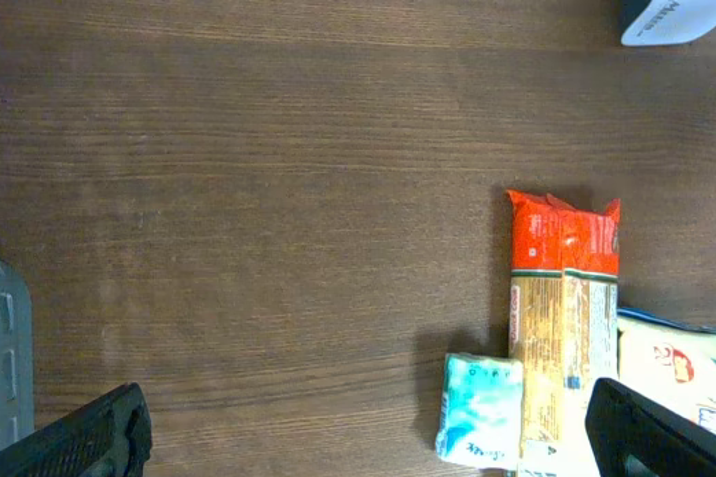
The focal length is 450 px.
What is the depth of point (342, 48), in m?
0.36
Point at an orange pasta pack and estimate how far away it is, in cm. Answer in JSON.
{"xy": [566, 259], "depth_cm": 33.0}
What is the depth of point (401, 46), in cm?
36.5
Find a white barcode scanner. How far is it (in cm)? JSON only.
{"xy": [661, 21], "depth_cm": 36.9}
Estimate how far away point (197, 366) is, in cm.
31.0
